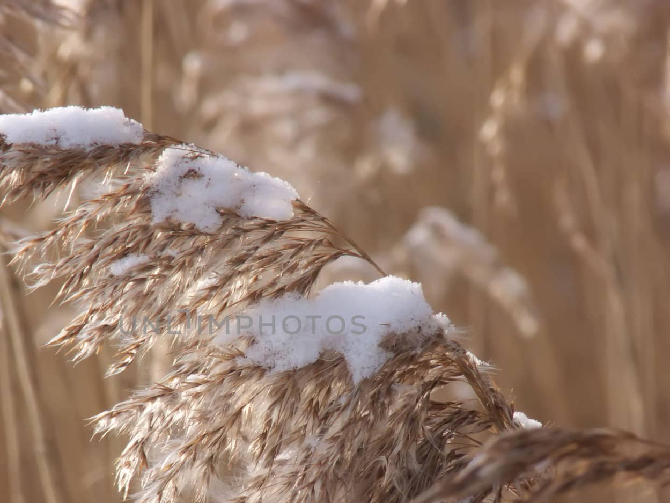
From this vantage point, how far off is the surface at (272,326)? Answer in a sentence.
It's roughly 0.381 m from the lens.
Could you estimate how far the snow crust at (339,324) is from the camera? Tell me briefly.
Close to 0.386 m.
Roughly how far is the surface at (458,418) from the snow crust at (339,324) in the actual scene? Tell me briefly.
Around 0.053 m, point to point.
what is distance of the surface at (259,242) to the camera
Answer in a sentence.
The surface at (259,242) sits about 0.385 m away.
